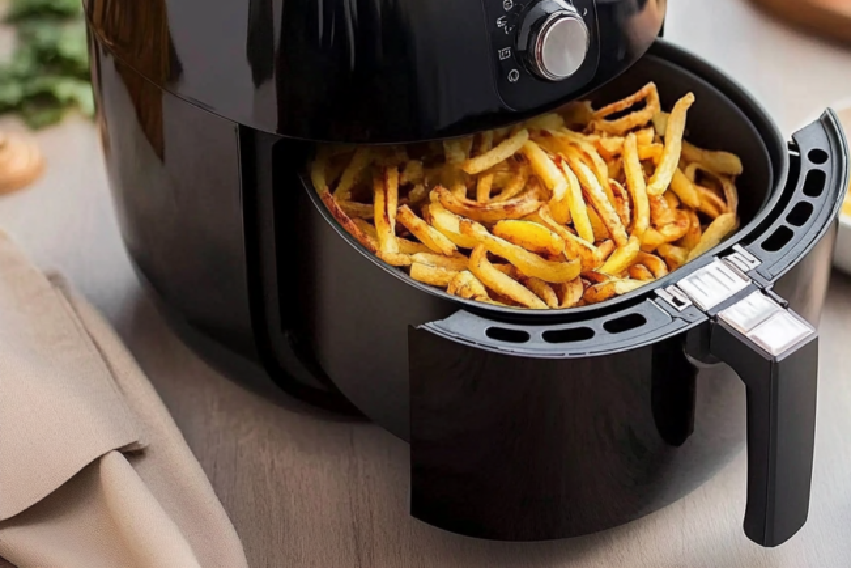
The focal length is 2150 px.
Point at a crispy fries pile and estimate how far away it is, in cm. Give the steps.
Pixel: (539, 204)
Endpoints: (331, 212), (735, 193)
Size in the image = √((735 − 331)² + (212 − 193)²) = 404 px
True size ≈ 17.5 cm
Depth = focal length × true size ÷ size in the image = 2150 × 17.5 ÷ 404 = 93.1 cm
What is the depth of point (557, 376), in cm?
84.8
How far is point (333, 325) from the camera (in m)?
0.937
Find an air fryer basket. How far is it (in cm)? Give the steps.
Pixel: (582, 364)
Endpoints: (280, 372), (817, 309)
Size in the image = √((817 − 280)² + (372 − 309)²) = 541 px
True size ≈ 22.2 cm
Depth = focal length × true size ÷ size in the image = 2150 × 22.2 ÷ 541 = 88.2 cm
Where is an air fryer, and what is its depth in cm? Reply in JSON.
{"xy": [432, 15], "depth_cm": 87.8}
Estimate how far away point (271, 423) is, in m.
1.024
